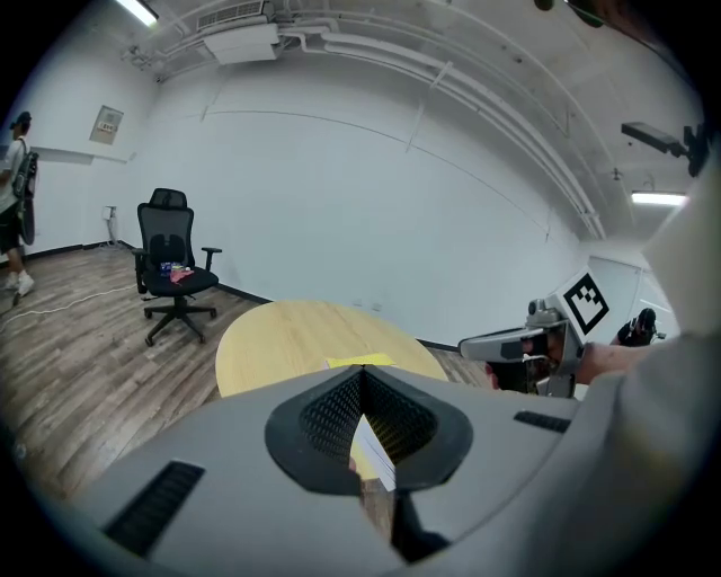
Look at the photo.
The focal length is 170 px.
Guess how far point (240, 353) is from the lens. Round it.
Approximately 29 centimeters.
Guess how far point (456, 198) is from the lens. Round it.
Approximately 165 centimeters.
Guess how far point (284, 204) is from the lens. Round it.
Approximately 156 centimeters.
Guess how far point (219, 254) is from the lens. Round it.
Approximately 163 centimeters.
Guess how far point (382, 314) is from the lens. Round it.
Approximately 195 centimeters.
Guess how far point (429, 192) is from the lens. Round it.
Approximately 162 centimeters.
